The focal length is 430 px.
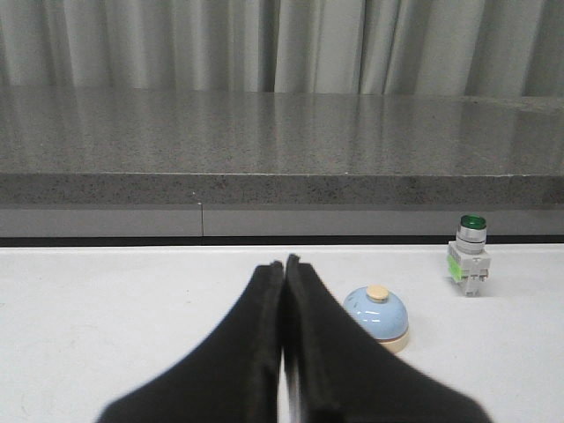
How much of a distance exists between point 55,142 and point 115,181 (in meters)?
0.178

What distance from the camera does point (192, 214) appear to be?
0.533 metres

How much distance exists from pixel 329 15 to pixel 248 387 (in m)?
1.084

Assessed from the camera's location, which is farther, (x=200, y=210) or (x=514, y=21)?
(x=514, y=21)

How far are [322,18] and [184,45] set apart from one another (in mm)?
347

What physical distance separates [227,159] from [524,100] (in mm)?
894

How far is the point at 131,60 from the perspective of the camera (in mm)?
1072

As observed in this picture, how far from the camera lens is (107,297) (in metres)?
0.439

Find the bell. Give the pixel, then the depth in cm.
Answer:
(376, 316), 37.7 cm

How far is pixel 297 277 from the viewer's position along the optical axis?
109 mm

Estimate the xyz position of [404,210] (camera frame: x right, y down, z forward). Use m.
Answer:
(0.152, 0.023, 0.544)

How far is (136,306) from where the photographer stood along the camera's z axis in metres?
0.427

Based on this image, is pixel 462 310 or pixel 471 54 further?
pixel 471 54

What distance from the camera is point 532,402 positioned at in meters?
0.330

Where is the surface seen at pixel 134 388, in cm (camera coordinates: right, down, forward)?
(-11.3, 15.0, 33.3)

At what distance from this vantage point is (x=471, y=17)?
1072 millimetres

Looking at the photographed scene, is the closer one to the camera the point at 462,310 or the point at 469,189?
the point at 462,310

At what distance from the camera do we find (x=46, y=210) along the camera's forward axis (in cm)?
51.9
